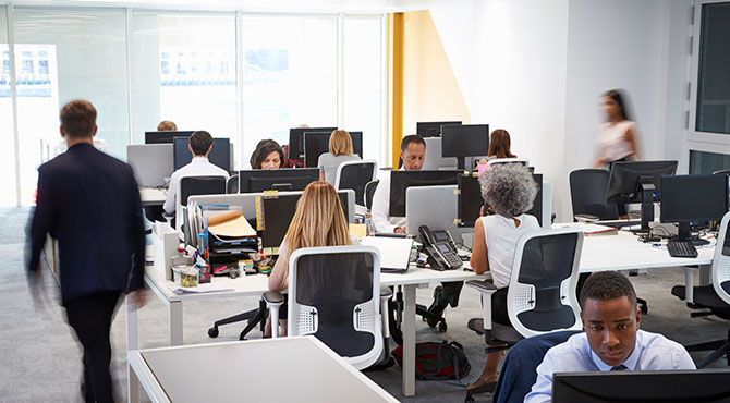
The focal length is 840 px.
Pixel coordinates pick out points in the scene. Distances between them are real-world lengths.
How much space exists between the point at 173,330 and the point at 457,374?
67.8 inches

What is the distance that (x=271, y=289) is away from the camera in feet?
13.9

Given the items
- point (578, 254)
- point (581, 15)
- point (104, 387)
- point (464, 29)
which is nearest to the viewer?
point (104, 387)

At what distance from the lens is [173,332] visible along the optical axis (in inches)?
166

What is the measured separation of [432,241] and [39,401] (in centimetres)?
239

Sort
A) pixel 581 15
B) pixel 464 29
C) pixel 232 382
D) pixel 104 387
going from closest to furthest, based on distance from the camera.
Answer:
pixel 232 382 → pixel 104 387 → pixel 581 15 → pixel 464 29

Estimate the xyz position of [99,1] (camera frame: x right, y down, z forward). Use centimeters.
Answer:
(-343, -258, 1085)

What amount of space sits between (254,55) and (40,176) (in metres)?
8.95

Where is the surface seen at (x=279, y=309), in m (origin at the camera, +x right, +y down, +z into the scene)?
(-0.43, 0.55, 4.23)

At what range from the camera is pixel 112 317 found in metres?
3.74

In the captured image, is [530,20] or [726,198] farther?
[530,20]

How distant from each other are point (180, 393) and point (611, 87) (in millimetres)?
8007

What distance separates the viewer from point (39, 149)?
11195 mm

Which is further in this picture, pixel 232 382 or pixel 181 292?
pixel 181 292

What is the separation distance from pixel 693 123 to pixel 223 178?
207 inches

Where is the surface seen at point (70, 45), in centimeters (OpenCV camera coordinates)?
(-388, -206, 1106)

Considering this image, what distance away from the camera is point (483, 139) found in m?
9.13

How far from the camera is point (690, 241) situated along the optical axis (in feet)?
18.5

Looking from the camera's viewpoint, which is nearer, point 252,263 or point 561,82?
point 252,263

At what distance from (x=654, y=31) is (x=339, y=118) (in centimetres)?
516

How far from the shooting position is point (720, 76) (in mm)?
8734

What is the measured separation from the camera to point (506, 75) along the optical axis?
33.6ft

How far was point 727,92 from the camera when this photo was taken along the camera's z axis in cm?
866
